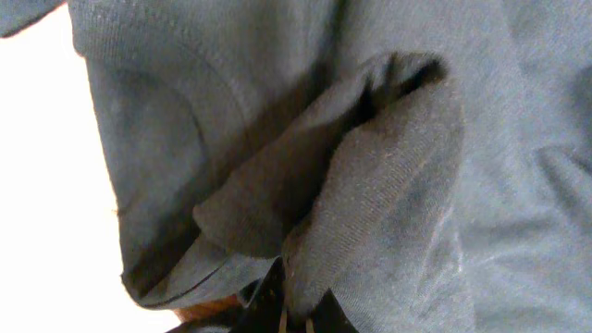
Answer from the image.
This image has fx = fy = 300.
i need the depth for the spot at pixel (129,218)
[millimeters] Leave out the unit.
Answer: 137
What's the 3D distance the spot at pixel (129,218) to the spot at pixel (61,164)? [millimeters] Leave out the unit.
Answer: 39
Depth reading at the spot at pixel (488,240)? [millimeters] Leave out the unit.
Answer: 173
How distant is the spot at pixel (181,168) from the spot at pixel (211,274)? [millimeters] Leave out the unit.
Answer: 48
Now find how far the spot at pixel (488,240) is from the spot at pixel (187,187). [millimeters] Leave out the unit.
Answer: 168
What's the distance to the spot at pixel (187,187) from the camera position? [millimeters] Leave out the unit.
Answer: 136
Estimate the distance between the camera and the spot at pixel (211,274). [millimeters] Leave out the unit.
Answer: 130
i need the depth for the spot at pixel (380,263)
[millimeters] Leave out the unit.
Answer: 119
